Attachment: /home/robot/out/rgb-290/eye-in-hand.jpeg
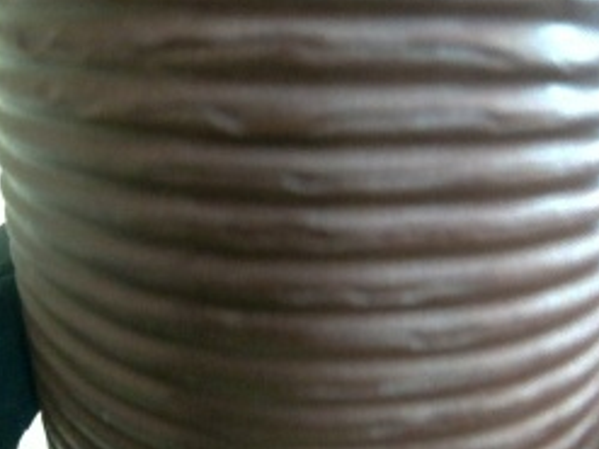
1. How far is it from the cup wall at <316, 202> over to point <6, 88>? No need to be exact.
Close to 4 cm.
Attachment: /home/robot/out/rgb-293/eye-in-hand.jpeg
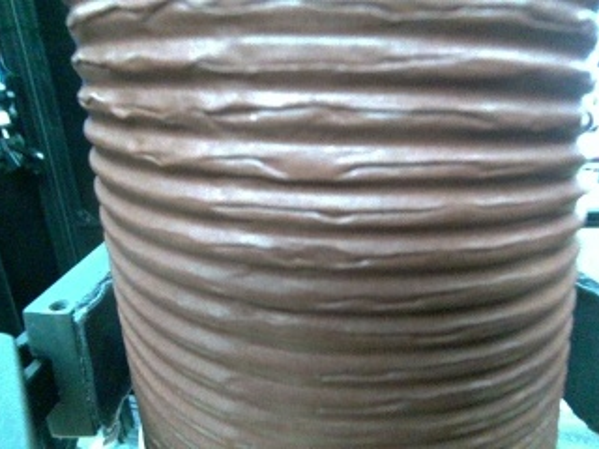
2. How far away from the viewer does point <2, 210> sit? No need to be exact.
The camera is 107 cm from point <2, 210>.
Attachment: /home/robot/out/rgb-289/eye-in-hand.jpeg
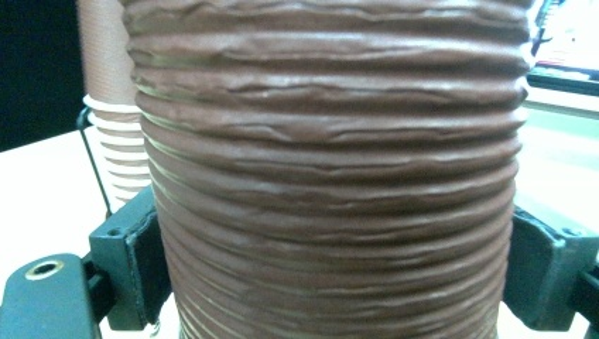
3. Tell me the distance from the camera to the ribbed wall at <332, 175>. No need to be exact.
That's 5 cm.
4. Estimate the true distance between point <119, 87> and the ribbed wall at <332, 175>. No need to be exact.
~27 cm
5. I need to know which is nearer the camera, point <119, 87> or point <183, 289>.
Point <183, 289> is nearer the lens.
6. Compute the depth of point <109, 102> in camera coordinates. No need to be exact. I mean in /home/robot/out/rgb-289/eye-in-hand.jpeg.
It's 26 cm away.
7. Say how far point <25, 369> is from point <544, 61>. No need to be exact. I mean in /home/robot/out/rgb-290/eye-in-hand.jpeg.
roughly 7 cm
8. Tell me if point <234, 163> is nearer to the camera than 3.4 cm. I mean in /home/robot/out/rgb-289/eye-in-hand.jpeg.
no
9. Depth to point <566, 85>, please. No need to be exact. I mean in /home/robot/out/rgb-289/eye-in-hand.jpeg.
The depth is 93 cm.
